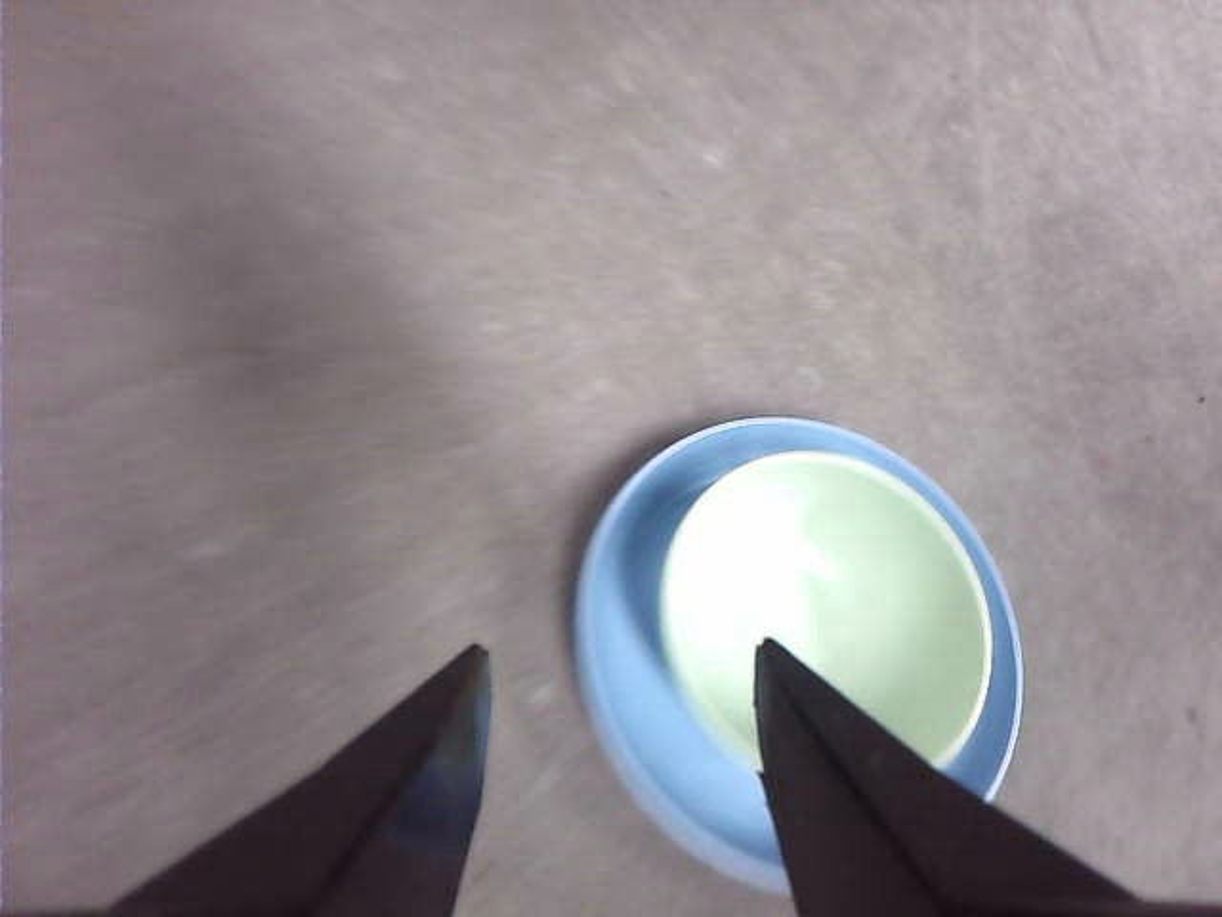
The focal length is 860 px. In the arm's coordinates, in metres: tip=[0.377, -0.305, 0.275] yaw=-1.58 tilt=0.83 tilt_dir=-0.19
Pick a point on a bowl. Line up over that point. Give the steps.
Bowl: pixel (841, 593)
Where the gripper would land: (504, 808)
Gap right in the picture ≈ 0.149 m
Gap up in the picture ≈ 0.093 m
Picture right, in the arm's axes = (cos(yaw), sin(yaw)) = (cos(-1.58), sin(-1.58)) = (-0.009, -1.000)
Picture up, in the arm's axes = (-sin(yaw), cos(yaw)) = (1.000, -0.009)
Move = gap right * picture right + gap up * picture up = 0.149 * (-0.009, -1.000) + 0.093 * (1.000, -0.009) = (0.092, -0.150) m
New position = tip + move = (0.377, -0.305) + (0.092, -0.150) = (0.469, -0.455) m
Distance to move = sqrt(0.092^2 + (-0.150)^2) = 0.176 m
Lined up before the move (within 0.02 m)? 0.176 >= 0.02, so no
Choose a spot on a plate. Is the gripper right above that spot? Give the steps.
Plate: pixel (613, 614)
Where the gripper would land: (504, 808)
Gap right in the picture ≈ 0.040 m
Gap up in the picture ≈ 0.075 m
Picture right, in the arm's axes = (cos(yaw), sin(yaw)) = (cos(-1.58), sin(-1.58)) = (-0.009, -1.000)
Picture up, in the arm's axes = (-sin(yaw), cos(yaw)) = (1.000, -0.009)
Move = gap right * picture right + gap up * picture up = 0.040 * (-0.009, -1.000) + 0.075 * (1.000, -0.009) = (0.075, -0.041) m
New position = tip + move = (0.377, -0.305) + (0.075, -0.041) = (0.452, -0.346) m
Distance to move = sqrt(0.075^2 + (-0.041)^2) = 0.085 m
Lined up (within 0.02 m)? 0.085 >= 0.02, so no
